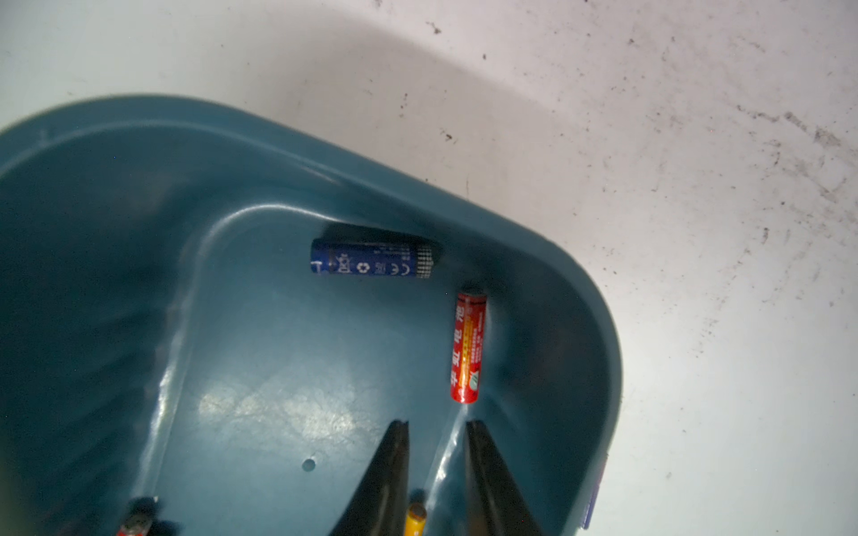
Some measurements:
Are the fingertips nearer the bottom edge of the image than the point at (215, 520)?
no
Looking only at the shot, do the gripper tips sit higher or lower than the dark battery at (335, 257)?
lower
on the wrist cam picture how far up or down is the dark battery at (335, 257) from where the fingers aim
up by 3.7 centimetres
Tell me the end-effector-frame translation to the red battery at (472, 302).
right by 1.8 centimetres, up by 1.4 centimetres, forward by 5.2 centimetres
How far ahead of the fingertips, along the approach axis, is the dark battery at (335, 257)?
about 4.5 centimetres
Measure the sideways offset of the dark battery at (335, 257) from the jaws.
left by 3.9 centimetres
